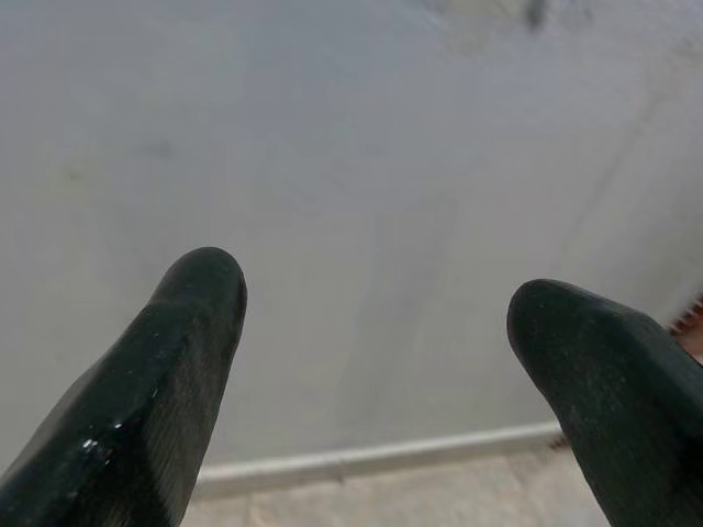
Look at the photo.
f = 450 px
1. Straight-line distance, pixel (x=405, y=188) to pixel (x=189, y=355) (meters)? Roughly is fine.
0.40 meters
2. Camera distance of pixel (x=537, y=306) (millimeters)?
95 millimeters
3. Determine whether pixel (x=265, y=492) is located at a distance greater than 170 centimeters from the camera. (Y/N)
N
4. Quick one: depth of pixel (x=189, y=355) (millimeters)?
66 millimeters
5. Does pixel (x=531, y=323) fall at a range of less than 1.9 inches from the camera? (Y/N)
N
